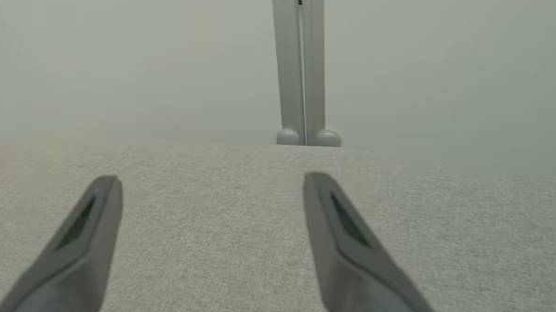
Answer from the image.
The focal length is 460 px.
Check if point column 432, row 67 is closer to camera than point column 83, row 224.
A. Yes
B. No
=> B.
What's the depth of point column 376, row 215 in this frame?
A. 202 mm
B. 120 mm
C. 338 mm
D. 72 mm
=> C.
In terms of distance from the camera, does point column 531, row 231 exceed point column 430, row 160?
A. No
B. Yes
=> A.
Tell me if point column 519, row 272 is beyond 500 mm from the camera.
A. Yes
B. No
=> B.
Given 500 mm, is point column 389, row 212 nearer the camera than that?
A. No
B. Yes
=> B.
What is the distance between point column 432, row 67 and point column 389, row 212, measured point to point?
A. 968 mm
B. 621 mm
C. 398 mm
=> C.
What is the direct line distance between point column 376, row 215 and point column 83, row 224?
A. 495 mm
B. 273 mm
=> B.
